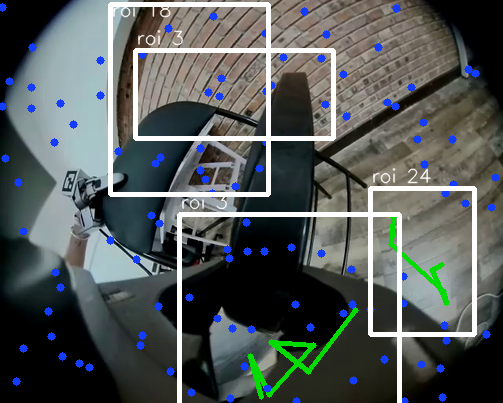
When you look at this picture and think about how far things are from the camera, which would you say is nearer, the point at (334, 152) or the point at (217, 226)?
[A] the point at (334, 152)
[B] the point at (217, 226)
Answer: [A] the point at (334, 152)
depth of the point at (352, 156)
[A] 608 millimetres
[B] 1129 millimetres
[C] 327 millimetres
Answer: [A] 608 millimetres
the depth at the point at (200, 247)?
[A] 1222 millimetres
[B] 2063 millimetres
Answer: [A] 1222 millimetres
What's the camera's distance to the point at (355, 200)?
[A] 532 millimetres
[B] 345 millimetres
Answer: [A] 532 millimetres
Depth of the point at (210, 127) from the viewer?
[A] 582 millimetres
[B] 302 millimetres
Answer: [A] 582 millimetres
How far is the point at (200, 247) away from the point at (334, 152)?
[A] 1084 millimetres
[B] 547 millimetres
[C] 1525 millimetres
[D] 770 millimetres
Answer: [C] 1525 millimetres
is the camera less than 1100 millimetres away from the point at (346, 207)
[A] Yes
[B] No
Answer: [A] Yes
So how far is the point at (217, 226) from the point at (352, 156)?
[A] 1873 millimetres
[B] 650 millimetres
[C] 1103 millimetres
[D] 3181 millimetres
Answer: [A] 1873 millimetres
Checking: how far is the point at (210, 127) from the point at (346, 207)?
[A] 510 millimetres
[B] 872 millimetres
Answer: [B] 872 millimetres
